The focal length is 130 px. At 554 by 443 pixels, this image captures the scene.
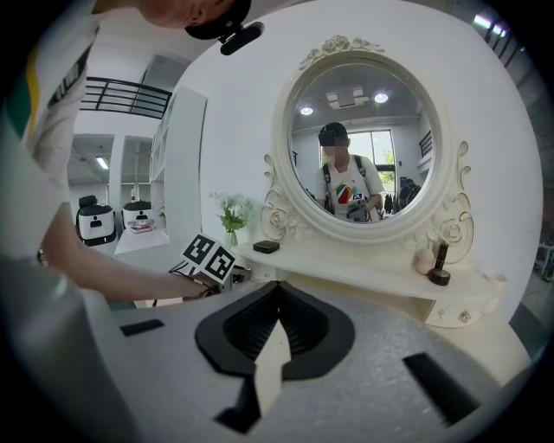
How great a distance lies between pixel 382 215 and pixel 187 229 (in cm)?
105.5

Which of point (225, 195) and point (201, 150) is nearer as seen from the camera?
point (225, 195)

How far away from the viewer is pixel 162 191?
108.3 cm

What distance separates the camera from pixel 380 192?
293 mm

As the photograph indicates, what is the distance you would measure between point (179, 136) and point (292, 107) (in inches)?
32.21

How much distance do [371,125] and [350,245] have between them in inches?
13.83

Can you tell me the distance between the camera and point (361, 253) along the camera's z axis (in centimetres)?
31.5

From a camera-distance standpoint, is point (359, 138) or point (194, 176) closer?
point (359, 138)

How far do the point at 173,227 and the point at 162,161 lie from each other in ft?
1.848

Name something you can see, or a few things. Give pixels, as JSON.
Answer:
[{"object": "oval mirror", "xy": [364, 156]}]

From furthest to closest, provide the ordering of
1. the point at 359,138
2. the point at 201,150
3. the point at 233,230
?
1. the point at 201,150
2. the point at 233,230
3. the point at 359,138

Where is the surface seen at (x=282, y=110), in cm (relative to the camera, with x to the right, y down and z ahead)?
(1.3, -37.6, 37.9)

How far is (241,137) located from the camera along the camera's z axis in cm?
54.0

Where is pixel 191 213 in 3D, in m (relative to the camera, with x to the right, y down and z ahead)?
(-0.624, -0.035, 0.834)

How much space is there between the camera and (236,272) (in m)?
0.293

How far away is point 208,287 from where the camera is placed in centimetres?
21.8

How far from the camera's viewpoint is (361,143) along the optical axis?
306mm

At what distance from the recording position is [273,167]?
1.436ft
